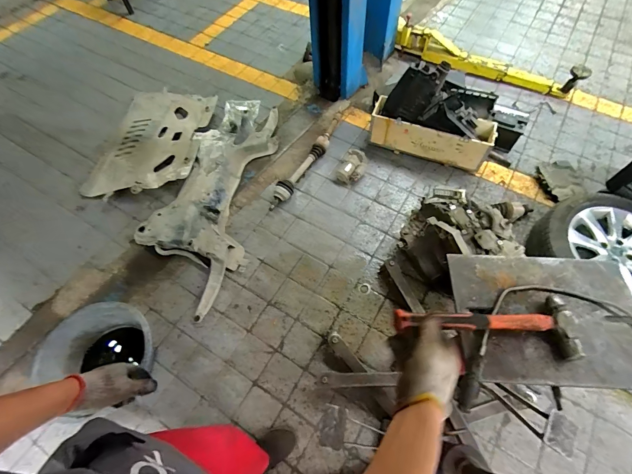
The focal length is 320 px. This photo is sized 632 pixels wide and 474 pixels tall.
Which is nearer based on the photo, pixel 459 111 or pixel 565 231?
pixel 565 231

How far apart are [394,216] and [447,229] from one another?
48.7cm

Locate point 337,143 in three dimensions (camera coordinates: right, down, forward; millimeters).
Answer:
(138, -600, 2015)

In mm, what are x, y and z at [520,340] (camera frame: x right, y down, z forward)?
(379, 191, 583)

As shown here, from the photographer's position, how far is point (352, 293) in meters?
1.534

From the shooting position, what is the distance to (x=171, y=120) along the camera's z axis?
209.3 centimetres

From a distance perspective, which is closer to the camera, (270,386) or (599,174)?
(270,386)

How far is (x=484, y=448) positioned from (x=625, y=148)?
187.7 cm

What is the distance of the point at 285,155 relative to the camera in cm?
196.7

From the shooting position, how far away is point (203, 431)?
31.11 inches

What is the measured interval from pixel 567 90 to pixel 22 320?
3.364 metres

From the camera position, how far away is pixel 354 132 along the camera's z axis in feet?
6.552

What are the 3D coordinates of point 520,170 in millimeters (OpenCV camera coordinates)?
(1187, -386, 1806)

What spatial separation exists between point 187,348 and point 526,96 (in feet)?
8.319

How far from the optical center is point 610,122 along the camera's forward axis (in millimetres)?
1927

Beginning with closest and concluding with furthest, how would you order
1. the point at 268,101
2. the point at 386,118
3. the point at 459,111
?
the point at 459,111 → the point at 386,118 → the point at 268,101

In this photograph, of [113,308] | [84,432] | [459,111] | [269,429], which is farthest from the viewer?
[459,111]

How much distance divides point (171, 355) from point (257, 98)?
68.11 inches

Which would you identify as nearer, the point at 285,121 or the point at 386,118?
the point at 386,118

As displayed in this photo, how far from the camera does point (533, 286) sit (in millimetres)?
623

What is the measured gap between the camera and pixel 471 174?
181.9 cm

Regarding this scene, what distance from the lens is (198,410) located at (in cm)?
134.1

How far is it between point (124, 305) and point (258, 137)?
117.1 centimetres
